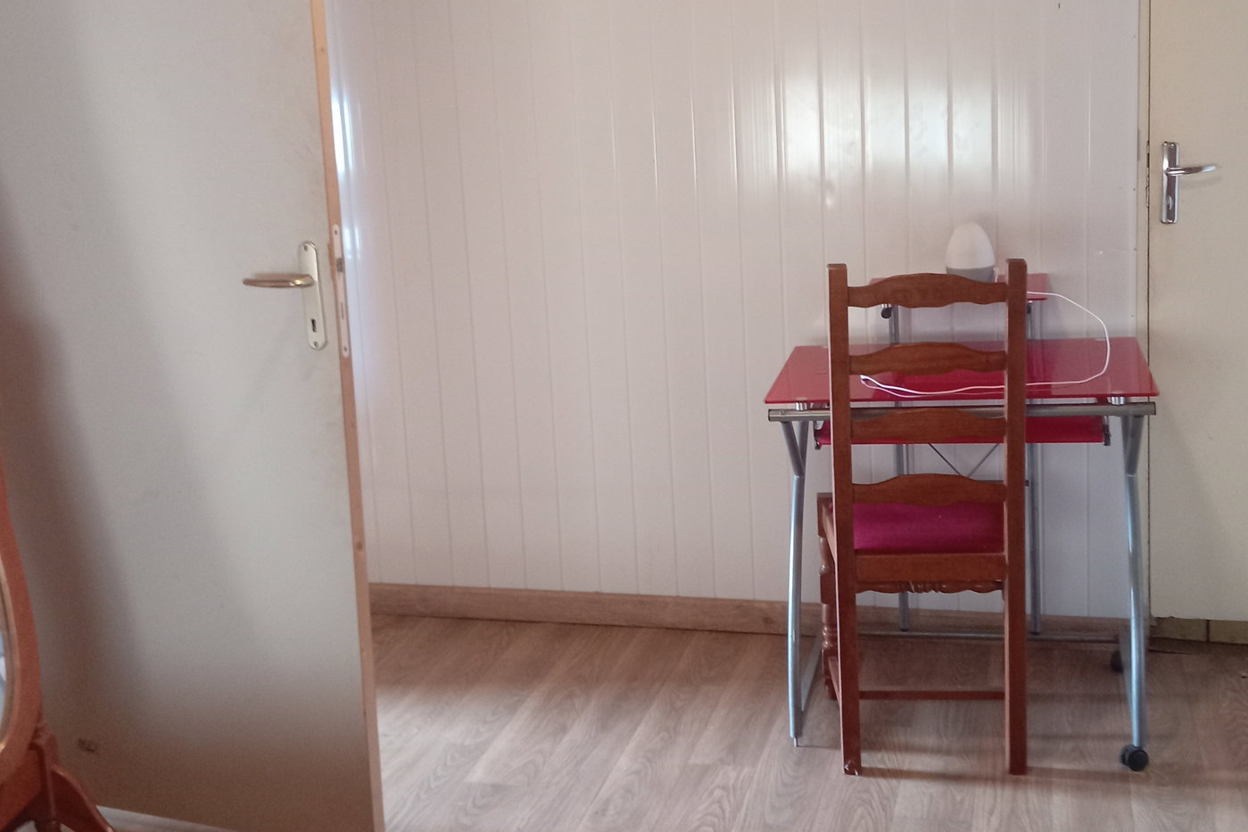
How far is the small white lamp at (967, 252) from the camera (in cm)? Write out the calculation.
Endpoints: (972, 222), (972, 280)
Actual size ≈ 12.7 cm
Size in the image = 280 − 222 = 58 px
Focal length ≈ 1490 px
Distance from the camera = focal length × actual size / size in the image = 1490 × 12.7 / 58 = 326.3 cm
